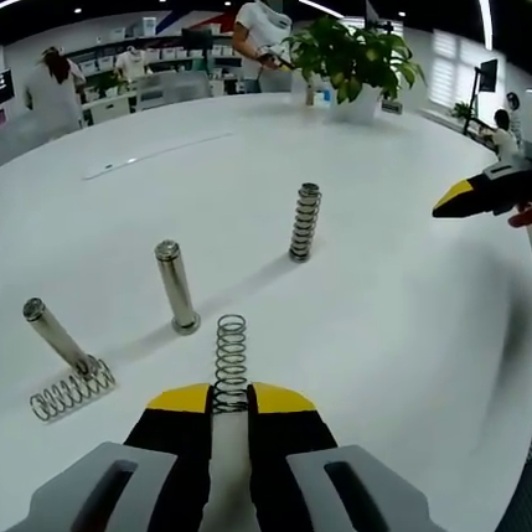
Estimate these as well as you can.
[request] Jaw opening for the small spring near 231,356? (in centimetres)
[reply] The small spring near 231,356: about 1.7 centimetres.
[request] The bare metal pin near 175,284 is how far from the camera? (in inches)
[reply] Its depth is about 4.9 inches.
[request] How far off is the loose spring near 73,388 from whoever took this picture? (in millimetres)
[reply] Somewhere near 117 millimetres.
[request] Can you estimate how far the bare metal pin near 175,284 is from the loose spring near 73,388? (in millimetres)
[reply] Estimated: 88 millimetres.
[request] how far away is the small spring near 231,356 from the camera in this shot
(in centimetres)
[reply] Its depth is about 13.7 centimetres.
